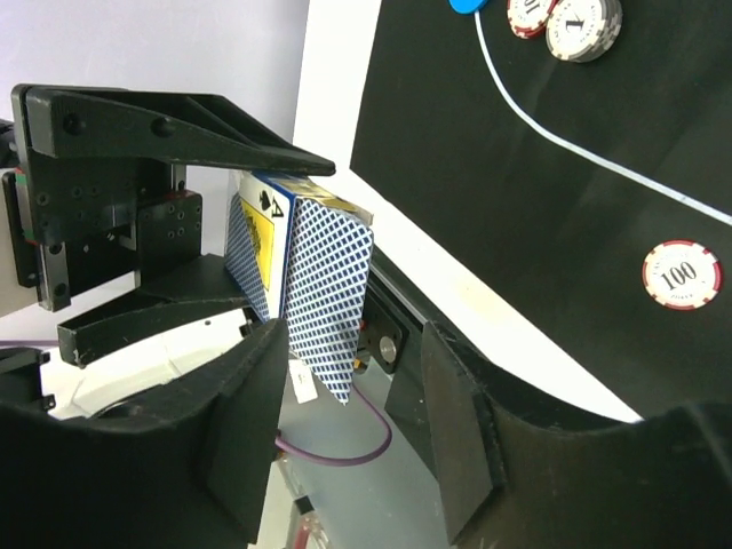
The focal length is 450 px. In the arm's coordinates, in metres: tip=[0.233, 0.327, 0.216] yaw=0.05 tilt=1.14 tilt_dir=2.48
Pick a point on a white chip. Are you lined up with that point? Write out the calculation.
White chip: at (682, 273)
Where the gripper would land if lowered straight down: (669, 262)
Offset right in the picture ~ 0.008 m
Offset up in the picture ~ -0.005 m
Picture right, in the arm's axes = (cos(yaw), sin(yaw)) = (cos(0.05), sin(0.05)) = (0.999, 0.050)
Picture up, in the arm's axes = (-sin(yaw), cos(yaw)) = (-0.050, 0.999)
Move = offset right * picture right + offset up * picture up = 0.008 * (0.999, 0.050) + (-0.005) * (-0.050, 0.999) = (0.008, -0.005) m
Target = tip + move = (0.233, 0.327) + (0.008, -0.005) = (0.241, 0.322) m
Distance to move = sqrt(0.008**2 + (-0.005)**2) = 0.009 m
Lined up (within 0.02 m)? 0.009 < 0.02, so yes
